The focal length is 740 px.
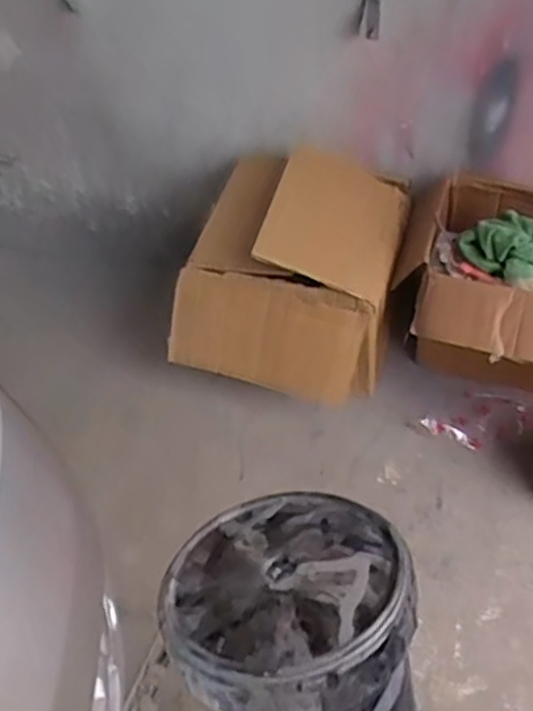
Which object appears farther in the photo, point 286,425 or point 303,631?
point 286,425

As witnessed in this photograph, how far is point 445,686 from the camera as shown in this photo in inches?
48.78

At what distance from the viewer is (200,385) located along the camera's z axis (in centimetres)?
166.3

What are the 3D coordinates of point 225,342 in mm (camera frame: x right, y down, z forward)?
(-91, -28, 1649)

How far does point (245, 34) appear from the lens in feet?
5.388

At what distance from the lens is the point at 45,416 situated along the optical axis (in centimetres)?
172.8

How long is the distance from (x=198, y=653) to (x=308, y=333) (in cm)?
133.7

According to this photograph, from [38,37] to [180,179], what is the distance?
0.477 meters

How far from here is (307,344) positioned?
1602 mm

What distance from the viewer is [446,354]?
1535mm

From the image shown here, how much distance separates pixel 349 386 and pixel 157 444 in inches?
18.05

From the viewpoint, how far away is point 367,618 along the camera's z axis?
25.8cm

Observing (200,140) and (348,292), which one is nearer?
(348,292)

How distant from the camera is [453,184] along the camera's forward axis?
1.683 metres

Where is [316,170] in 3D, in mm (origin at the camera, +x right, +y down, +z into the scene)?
(111, -409, 1638)

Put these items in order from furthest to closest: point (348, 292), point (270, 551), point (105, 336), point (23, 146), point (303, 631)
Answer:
point (23, 146) > point (105, 336) > point (348, 292) > point (270, 551) > point (303, 631)

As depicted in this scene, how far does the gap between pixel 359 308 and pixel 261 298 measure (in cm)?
20.8

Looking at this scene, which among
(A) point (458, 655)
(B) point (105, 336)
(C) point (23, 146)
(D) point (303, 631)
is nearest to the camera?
(D) point (303, 631)

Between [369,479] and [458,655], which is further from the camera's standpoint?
[369,479]

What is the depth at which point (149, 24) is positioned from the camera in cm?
170.5

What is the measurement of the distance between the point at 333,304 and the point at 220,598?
1.244m

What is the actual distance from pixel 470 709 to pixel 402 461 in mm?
520

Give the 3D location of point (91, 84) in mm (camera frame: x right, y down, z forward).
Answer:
(-430, -664, 1833)
